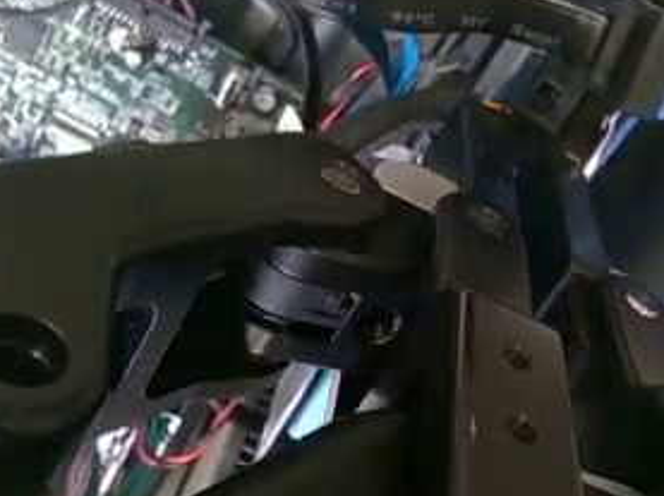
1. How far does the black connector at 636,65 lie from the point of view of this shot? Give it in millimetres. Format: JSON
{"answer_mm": 118}
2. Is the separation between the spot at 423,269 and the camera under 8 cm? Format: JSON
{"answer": false}
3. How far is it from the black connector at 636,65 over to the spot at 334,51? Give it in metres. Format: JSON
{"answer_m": 0.178}
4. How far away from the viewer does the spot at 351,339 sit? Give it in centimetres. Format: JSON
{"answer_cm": 11.4}
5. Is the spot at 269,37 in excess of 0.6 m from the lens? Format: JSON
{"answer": false}
